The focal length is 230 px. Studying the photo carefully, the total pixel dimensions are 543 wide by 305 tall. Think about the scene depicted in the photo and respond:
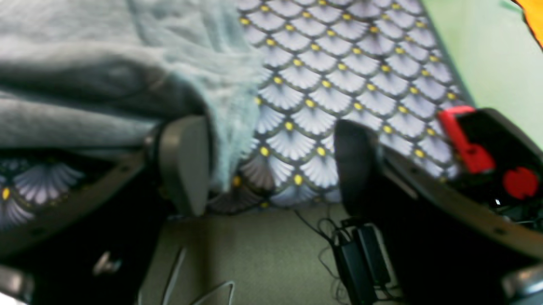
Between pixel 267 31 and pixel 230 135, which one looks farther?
pixel 267 31

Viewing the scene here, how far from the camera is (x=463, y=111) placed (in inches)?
7.62

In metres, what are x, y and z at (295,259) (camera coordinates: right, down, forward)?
(0.085, 0.389, 0.842)

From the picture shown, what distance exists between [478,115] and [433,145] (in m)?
0.04

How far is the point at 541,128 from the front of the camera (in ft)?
0.72

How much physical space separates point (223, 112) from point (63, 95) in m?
0.08

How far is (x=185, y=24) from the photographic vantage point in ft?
0.47

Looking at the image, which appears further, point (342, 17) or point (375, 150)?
point (342, 17)

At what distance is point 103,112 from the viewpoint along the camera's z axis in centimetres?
11.6

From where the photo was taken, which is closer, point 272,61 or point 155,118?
point 155,118

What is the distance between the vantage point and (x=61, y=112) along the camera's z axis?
11.0 centimetres

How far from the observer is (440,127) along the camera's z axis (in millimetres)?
188

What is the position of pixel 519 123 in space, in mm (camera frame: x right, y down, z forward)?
(231, -27, 214)

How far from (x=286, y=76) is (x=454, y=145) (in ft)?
0.48

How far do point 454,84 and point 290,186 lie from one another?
0.19 metres

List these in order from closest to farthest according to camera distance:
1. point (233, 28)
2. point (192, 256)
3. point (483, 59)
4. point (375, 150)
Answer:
point (375, 150) < point (233, 28) < point (483, 59) < point (192, 256)

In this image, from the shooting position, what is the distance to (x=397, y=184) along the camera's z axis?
69mm

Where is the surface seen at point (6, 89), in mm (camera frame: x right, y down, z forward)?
(-130, -31, 111)

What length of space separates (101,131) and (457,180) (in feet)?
0.77

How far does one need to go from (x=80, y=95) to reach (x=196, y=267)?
78.0cm

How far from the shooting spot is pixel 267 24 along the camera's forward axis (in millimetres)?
199

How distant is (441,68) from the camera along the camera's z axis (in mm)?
214

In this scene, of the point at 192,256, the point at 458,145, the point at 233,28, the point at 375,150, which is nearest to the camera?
the point at 375,150
